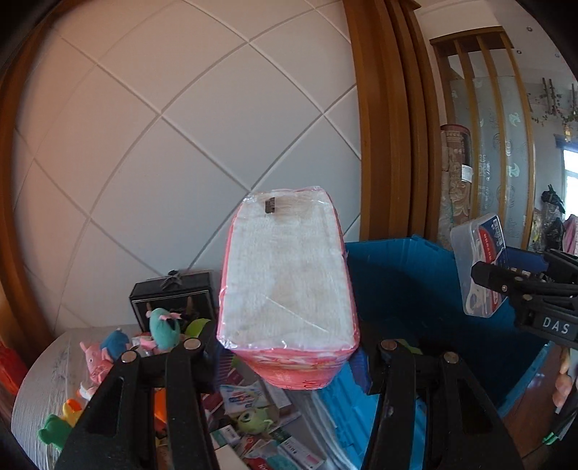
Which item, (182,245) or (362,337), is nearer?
(362,337)

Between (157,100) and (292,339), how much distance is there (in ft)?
2.699

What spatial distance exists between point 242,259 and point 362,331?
6.0 cm

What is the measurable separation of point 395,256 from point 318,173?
0.432 m

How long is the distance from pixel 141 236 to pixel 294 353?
0.765 metres

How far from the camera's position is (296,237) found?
3.84 inches

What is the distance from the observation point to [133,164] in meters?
0.570

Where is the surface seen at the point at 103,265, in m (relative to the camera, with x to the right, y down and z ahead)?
(-0.667, 0.078, 0.599)

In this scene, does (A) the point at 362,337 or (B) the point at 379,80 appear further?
(B) the point at 379,80

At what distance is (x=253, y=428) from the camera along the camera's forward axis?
1.064 feet

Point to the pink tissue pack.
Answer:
(287, 286)

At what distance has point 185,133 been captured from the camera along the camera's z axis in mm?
616

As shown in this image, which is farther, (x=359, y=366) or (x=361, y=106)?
(x=361, y=106)

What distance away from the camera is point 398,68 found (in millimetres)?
712

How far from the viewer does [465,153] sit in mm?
999

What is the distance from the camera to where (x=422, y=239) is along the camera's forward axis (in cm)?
61.5

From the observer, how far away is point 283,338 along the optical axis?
0.237 ft

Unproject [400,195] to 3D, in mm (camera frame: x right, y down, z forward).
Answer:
(496, -216, 882)
